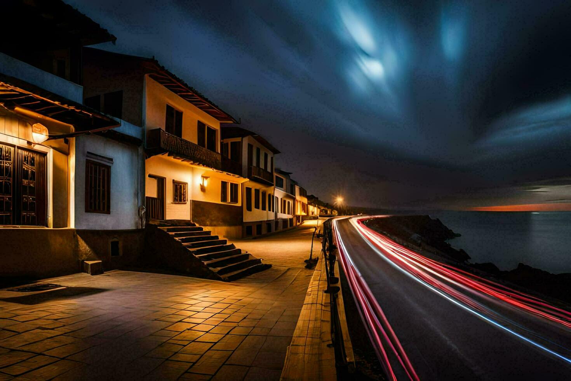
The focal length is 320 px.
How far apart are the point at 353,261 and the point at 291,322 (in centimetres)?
1139

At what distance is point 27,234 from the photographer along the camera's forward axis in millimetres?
8117

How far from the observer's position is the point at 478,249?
53.4 metres

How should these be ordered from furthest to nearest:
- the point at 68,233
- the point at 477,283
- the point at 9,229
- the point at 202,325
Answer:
the point at 477,283
the point at 68,233
the point at 9,229
the point at 202,325

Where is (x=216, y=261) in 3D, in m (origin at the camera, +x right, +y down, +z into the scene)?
(-2.20, 2.27, 10.20)

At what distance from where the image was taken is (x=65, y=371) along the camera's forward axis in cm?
344

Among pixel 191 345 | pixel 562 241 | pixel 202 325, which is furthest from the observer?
pixel 562 241

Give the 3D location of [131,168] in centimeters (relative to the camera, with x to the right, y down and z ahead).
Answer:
(-608, -85, 1256)

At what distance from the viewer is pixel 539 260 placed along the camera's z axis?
42.9 metres

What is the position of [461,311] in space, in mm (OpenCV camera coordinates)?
(4553, 3145, 8250)

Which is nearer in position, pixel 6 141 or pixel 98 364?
pixel 98 364

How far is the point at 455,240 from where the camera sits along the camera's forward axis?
7044cm

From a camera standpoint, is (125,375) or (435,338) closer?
(125,375)

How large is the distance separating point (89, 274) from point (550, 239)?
3515 inches

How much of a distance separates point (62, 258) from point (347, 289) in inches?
326

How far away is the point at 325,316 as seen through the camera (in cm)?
523

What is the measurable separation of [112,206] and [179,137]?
246 inches

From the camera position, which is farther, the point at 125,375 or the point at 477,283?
the point at 477,283

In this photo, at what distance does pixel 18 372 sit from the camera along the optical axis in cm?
337

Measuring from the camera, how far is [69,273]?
9.20 metres

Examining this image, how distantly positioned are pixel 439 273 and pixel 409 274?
2.21 meters

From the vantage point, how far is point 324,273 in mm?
9539

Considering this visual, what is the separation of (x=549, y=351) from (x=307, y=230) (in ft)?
92.7
